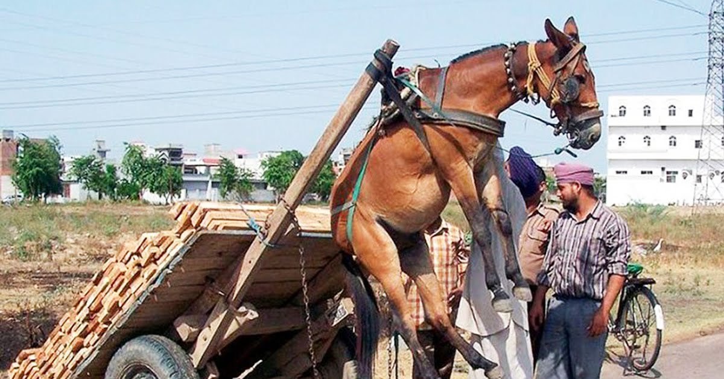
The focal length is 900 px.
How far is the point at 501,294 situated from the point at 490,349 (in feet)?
1.96

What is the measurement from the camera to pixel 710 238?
32.7 m

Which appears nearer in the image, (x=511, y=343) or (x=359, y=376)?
(x=511, y=343)

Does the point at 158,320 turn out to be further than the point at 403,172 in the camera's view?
Yes

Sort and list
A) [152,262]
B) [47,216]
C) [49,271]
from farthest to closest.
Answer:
[47,216] > [49,271] > [152,262]

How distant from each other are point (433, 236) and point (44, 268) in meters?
17.0

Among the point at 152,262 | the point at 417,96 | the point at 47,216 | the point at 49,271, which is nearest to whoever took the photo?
the point at 417,96

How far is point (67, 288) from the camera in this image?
15656mm

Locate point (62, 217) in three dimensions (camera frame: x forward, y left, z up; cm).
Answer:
(4147, 1381, -129)

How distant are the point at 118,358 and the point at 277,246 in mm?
1271

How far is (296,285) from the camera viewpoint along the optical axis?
5.77m

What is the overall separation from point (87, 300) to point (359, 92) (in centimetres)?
229

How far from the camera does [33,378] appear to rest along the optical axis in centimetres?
566

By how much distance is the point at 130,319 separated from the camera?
17.0ft

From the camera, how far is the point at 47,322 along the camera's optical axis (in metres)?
10.5

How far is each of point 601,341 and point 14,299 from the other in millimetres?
11295

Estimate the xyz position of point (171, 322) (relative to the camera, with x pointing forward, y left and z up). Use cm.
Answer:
(547, 116, -81)

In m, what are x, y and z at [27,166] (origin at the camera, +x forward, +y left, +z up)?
(77.75, 28.92, 2.01)

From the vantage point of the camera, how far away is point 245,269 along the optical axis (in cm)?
497

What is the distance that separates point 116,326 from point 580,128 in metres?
2.88

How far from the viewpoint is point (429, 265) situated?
4617mm

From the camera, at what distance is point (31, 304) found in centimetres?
1302

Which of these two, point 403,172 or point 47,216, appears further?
point 47,216
